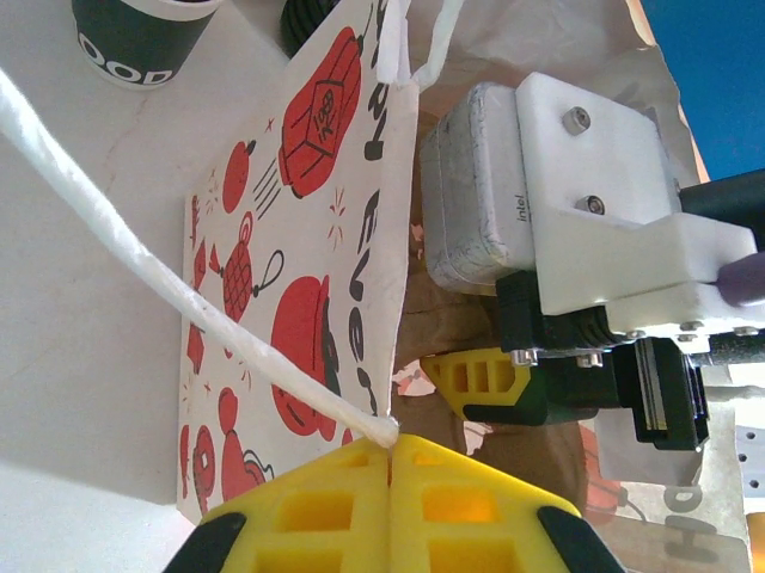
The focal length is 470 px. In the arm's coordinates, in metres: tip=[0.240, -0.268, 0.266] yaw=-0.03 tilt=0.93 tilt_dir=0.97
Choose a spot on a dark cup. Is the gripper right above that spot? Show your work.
Dark cup: at (136, 42)
Spot straight below the gripper: (154, 440)
Error right in the picture ~ -0.049 m
Error up in the picture ~ 0.223 m
Picture right, in the arm's axes = (cos(yaw), sin(yaw)) = (cos(-0.03), sin(-0.03)) = (1.000, -0.030)
Picture up, in the arm's axes = (-sin(yaw), cos(yaw)) = (0.030, 1.000)
Move = error right * picture right + error up * picture up = -0.049 * (1.000, -0.030) + 0.223 * (0.030, 1.000) = (-0.042, 0.224) m
Target = tip + move = (0.240, -0.268) + (-0.042, 0.224) = (0.198, -0.044) m
Length of the move = sqrt((-0.042)**2 + 0.224**2) = 0.228 m
Lined up (within 0.02 m)? 0.228 >= 0.02, so no
